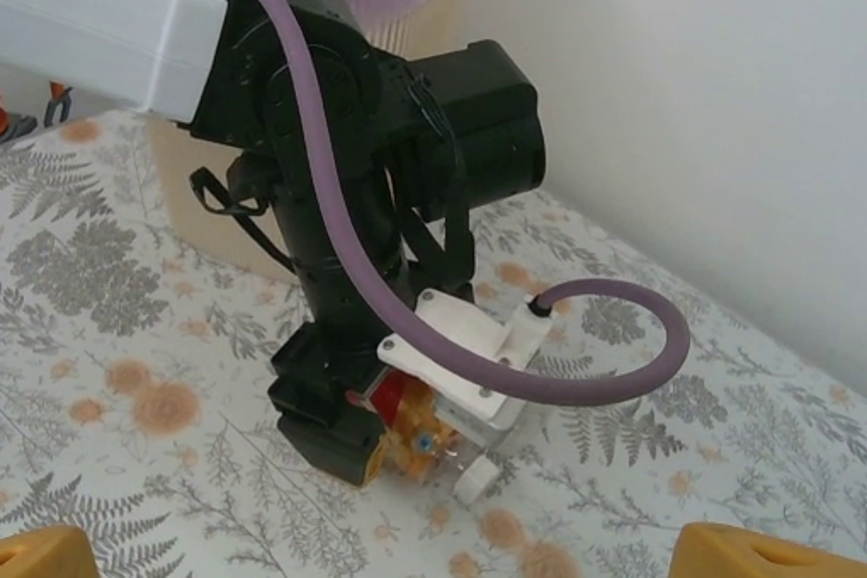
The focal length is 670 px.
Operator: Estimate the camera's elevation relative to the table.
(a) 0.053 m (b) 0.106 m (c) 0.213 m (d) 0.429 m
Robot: (d) 0.429 m
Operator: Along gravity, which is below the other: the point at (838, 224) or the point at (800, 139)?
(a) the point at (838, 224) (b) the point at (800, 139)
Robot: (a) the point at (838, 224)
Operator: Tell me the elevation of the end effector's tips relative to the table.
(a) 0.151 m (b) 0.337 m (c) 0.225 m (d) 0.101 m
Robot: (b) 0.337 m
